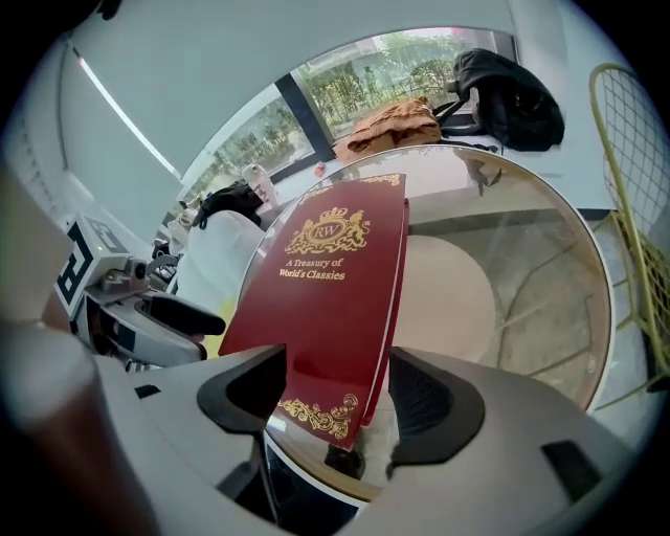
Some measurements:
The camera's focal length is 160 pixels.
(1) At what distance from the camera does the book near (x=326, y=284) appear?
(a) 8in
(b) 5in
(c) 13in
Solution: (b)
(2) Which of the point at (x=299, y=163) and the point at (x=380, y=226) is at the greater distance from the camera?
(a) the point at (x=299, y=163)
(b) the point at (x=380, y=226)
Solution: (a)
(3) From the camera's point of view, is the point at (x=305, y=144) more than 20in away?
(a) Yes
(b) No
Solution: (a)
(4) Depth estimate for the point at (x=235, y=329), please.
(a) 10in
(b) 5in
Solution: (b)
